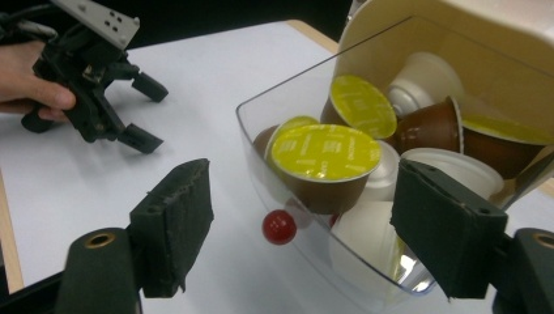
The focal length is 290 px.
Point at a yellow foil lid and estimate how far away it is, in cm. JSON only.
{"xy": [320, 152], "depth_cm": 13.3}
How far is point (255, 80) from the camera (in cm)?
43.7
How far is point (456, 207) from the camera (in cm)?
6.8
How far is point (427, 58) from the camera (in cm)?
19.3
